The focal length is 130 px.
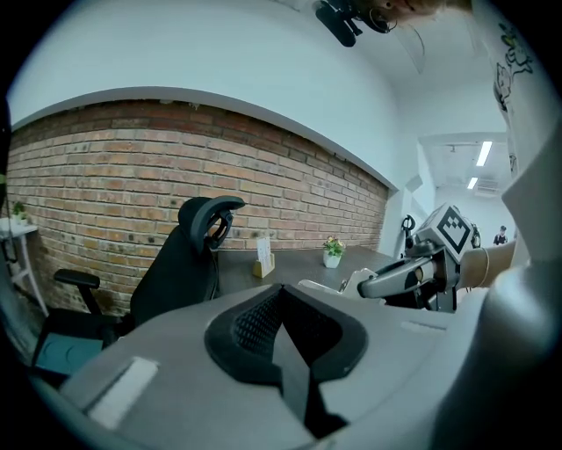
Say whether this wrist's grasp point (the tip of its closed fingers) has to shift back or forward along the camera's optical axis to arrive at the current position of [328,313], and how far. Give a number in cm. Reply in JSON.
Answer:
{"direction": "back", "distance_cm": 5.1}

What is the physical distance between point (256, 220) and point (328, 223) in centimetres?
51.7

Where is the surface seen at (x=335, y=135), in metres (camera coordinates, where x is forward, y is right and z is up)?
(0.639, 0.288, 0.477)

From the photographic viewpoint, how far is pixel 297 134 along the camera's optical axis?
68.2 centimetres

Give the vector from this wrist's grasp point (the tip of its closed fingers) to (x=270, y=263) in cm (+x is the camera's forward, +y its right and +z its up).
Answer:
(39.3, -6.1, -11.2)

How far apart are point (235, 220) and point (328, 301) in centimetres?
60.3

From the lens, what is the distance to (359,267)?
0.62 metres

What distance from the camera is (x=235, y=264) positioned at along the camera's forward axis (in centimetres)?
50.3

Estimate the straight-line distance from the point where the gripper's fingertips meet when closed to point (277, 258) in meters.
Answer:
0.54

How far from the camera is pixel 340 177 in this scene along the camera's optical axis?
34.97 inches

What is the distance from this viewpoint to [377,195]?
1.18 meters

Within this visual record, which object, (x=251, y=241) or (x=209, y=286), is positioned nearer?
(x=209, y=286)

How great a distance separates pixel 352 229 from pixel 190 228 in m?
1.14

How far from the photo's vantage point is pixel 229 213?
15.28 inches

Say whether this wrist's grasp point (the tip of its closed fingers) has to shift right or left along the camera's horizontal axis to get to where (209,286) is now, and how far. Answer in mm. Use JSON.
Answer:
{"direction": "left", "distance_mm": 123}

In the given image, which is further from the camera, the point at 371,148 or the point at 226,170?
the point at 371,148

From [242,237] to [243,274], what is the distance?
0.24m

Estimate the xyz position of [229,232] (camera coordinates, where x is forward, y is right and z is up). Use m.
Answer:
(0.612, -0.260, -0.055)

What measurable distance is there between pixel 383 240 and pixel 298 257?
1.29m

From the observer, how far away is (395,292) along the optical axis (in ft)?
0.41

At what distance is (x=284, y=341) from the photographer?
0.688ft

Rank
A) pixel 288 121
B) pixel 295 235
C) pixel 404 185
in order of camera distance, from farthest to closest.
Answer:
pixel 404 185
pixel 295 235
pixel 288 121

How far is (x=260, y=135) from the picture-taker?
594 millimetres

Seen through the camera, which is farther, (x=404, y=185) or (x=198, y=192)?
(x=404, y=185)

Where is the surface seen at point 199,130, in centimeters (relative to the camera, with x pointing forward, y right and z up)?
(46.4, -37.3, 40.4)

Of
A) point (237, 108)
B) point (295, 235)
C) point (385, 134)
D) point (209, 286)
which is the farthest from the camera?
point (385, 134)

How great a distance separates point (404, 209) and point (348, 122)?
1220 millimetres
